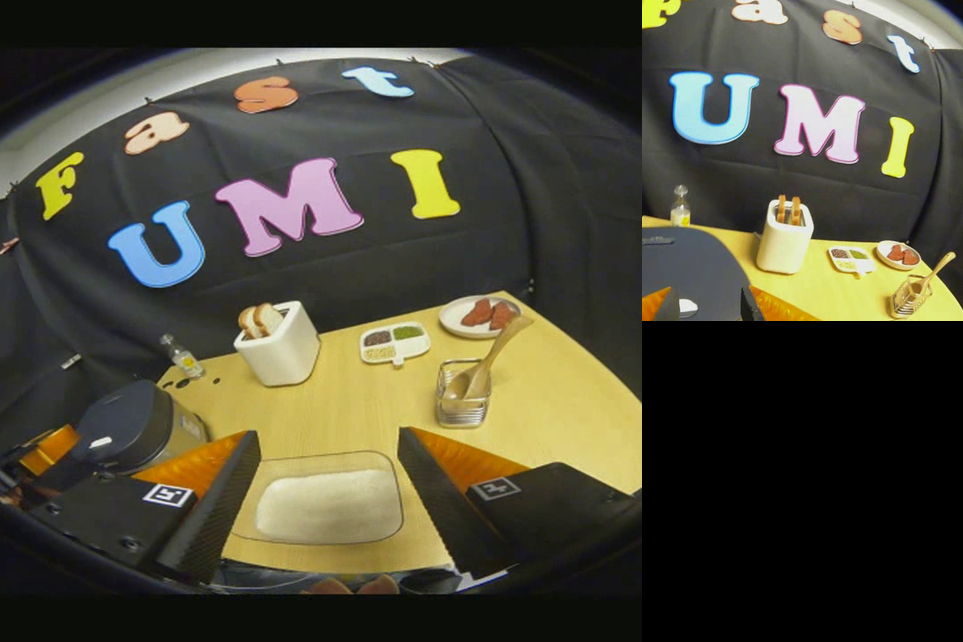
the rice cooker at column 662, row 269 distance to camera = 7.8 in
depth of pixel column 784, row 82 = 31.9 in
real distance pixel column 724, row 306 to the rice cooker at column 662, row 269 = 4.1 in
